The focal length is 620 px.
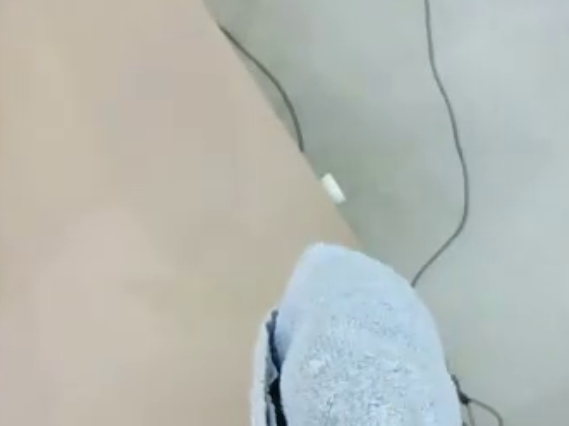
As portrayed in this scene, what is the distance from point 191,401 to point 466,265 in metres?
1.04

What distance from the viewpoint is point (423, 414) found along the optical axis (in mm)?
140

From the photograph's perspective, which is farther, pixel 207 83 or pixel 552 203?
pixel 552 203

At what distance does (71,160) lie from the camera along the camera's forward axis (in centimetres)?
52.7

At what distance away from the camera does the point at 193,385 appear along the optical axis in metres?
0.54

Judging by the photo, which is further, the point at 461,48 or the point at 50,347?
the point at 461,48

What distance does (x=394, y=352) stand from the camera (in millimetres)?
161

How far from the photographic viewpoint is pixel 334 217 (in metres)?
0.53

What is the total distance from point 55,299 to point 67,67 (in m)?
0.20

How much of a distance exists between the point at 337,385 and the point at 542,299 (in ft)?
4.75

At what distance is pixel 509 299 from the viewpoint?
144.6cm

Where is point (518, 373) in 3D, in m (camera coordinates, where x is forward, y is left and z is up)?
(1.461, -0.589, -0.400)

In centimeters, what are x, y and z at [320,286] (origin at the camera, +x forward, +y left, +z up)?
(19.5, -1.1, -2.3)

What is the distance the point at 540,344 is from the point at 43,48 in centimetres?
135.5

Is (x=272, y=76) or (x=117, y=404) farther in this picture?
(x=272, y=76)

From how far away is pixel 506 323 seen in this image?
1451mm

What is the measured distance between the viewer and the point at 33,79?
0.52 metres

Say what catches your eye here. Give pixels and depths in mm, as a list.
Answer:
- table [76, 224]: 532 mm
- light blue towel [358, 378]: 150 mm
